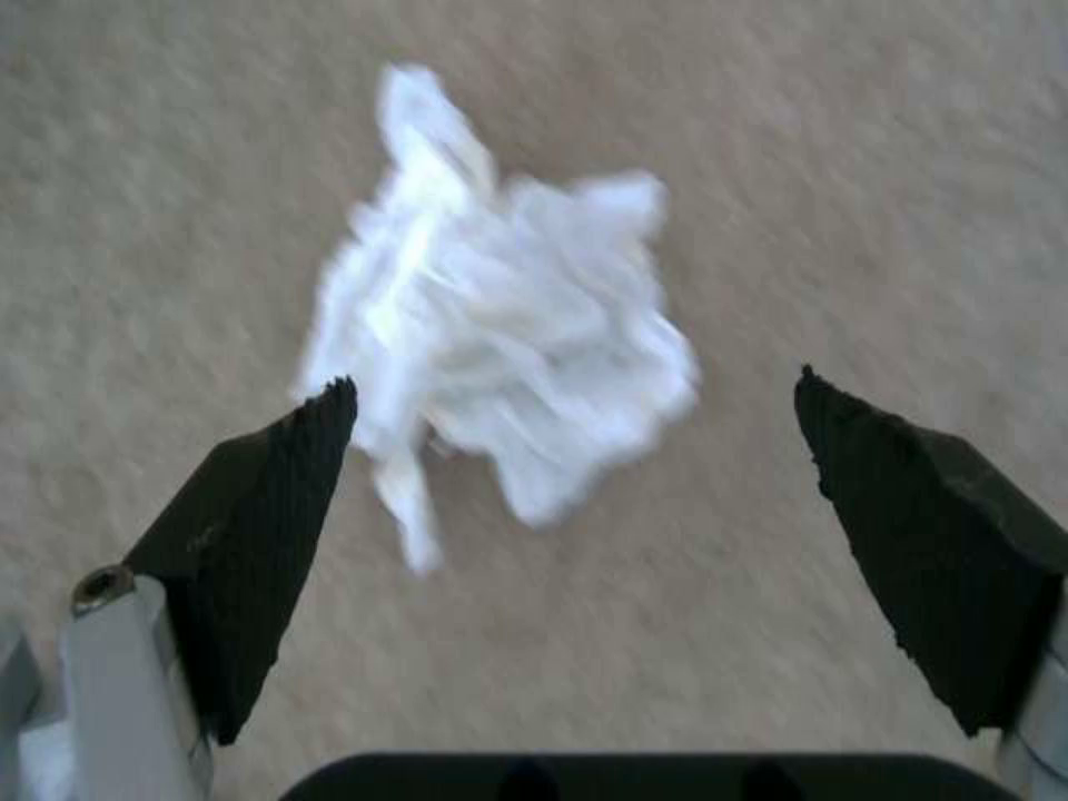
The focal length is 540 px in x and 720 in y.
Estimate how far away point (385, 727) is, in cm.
18.9
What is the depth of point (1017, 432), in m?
0.161
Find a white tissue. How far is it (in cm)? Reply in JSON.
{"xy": [491, 315], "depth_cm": 15.3}
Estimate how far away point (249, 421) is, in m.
0.183
